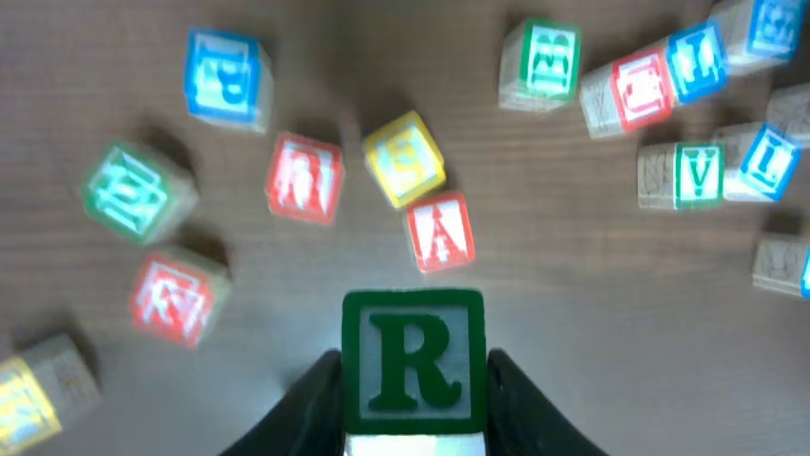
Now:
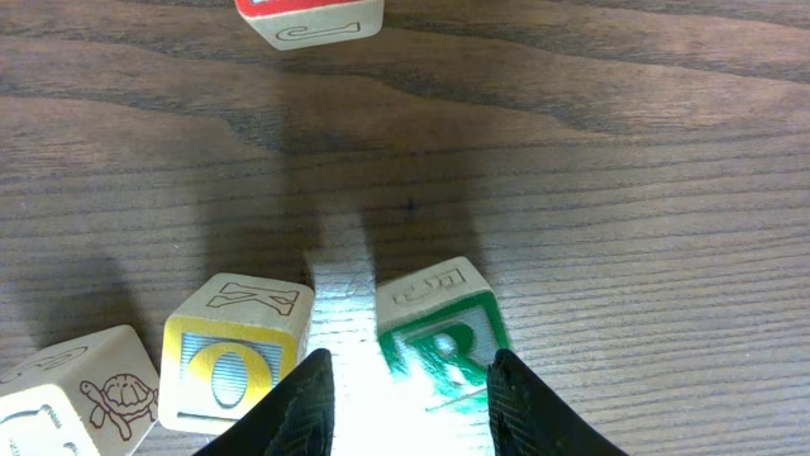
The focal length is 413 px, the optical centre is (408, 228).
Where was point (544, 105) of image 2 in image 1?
[538, 275]
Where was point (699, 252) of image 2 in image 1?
[623, 339]
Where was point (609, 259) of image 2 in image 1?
[577, 347]
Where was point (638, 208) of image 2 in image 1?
[589, 320]
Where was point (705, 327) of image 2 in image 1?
[632, 379]
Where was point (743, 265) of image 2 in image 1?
[647, 344]
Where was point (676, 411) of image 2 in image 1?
[623, 427]
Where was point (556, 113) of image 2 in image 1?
[543, 278]
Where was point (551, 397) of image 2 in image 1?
on the gripper
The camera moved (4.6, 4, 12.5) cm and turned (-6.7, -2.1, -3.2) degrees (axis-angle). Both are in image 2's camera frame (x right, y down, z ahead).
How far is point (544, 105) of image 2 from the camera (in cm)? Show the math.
Match in image 1: (538, 275)
Lens distortion: small
Without the rotation = (538, 275) rotated by (6.7, 2.1, 3.2) degrees = (552, 234)
Shift in y = 234 − 105 = 129 px
Pixels from centre = 234 − 228 = 6 px
Depth = (focal length × move down − pixels from centre × move ahead) ÷ shift = (413 × 4 − 6 × 12.5) ÷ 129 = (1652 − 75) ÷ 129 = 1577 ÷ 129 = 12.2 cm
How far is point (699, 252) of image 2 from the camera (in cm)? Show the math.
Match in image 1: (623, 339)
Lens distortion: small
Without the rotation = (623, 339) rotated by (6.7, 2.1, 3.2) degrees = (631, 302)
Shift in x = 631 − 699 = -68 px
Pixels from centre = 631 − 408 = 223 px
Depth = (focal length × move right − pixels from centre × move ahead) ÷ shift = (413 × 4.6 − 223 × 12.5) ÷ (-68) = (1899.8 − 2787.5) ÷ (-68) = -887.7 ÷ (-68) = 13.1 cm
